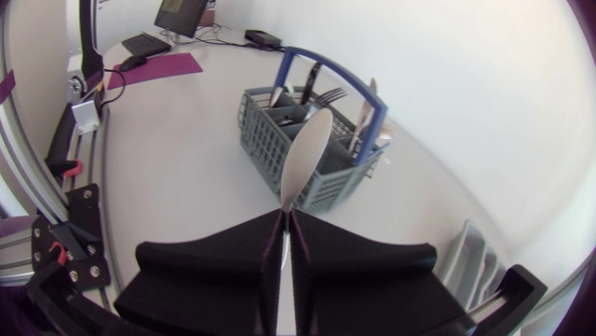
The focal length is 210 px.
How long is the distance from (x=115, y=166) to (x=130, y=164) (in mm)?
32

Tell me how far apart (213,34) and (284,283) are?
53.68 inches

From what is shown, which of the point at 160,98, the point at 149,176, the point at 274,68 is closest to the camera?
the point at 149,176

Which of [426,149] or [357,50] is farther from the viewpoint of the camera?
[357,50]

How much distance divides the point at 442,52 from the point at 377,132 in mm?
582

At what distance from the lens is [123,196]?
0.267 m

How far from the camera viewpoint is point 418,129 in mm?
674

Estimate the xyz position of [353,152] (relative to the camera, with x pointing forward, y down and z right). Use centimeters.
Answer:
(34.8, -0.8, 10.8)

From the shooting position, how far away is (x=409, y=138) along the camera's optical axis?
0.674 m

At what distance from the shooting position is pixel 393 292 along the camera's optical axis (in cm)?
3.9

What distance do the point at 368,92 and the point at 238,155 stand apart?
269 millimetres

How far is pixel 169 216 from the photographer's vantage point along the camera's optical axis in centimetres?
27.4

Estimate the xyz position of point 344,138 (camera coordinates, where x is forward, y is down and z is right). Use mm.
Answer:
(340, -31, 90)

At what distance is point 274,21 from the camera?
3.726 ft

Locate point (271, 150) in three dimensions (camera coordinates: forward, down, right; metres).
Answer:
(0.315, -0.010, -0.027)

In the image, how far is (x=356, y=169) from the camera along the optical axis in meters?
0.283

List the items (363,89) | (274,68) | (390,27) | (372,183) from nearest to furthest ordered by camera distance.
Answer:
(363,89) < (372,183) < (390,27) < (274,68)

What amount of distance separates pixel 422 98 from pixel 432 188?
33.4 centimetres

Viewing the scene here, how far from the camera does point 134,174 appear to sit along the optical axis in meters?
0.302

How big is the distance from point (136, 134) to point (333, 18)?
2.998 feet

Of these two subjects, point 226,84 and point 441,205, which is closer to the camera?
point 441,205

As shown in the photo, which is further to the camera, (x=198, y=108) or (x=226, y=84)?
(x=226, y=84)

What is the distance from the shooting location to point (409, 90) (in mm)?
661
